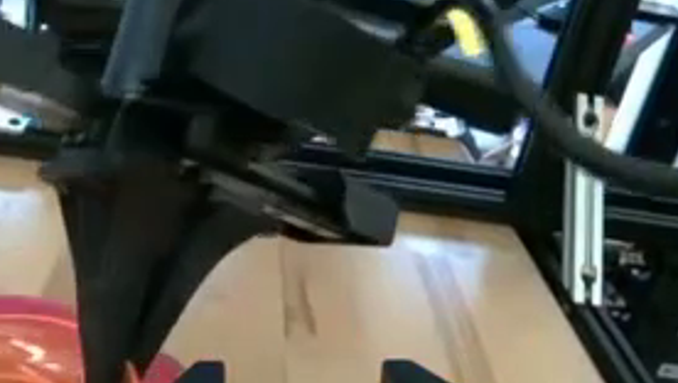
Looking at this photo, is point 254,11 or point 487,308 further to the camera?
point 487,308

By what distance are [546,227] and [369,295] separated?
7.41 inches

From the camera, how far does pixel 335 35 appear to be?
0.698 ft

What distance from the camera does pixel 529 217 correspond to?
25.41 inches

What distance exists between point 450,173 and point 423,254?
123 millimetres

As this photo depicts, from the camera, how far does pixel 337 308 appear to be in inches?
19.37

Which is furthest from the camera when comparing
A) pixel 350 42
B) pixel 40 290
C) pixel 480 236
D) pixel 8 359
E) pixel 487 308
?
pixel 480 236

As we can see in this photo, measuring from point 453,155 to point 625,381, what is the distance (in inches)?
12.32

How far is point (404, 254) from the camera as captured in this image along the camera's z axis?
57.5 cm

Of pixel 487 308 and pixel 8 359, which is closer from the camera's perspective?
pixel 8 359

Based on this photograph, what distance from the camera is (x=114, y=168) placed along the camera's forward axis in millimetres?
233

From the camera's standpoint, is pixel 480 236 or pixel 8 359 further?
pixel 480 236

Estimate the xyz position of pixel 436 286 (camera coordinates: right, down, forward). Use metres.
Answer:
(0.063, 0.064, 0.544)

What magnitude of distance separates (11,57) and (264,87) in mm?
68

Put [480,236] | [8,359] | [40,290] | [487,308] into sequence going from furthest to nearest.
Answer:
[480,236], [487,308], [40,290], [8,359]

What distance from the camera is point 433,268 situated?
1.852 ft

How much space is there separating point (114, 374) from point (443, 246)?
0.38 meters

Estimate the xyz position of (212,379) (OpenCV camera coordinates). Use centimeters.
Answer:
(-1.6, 2.3, 9.6)

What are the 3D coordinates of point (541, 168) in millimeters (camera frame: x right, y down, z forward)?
(151, -16, 634)

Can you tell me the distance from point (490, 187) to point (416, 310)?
0.648 ft

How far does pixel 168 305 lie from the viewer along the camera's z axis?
25.1 centimetres

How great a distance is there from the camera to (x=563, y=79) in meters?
0.61

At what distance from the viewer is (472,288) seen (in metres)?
0.55
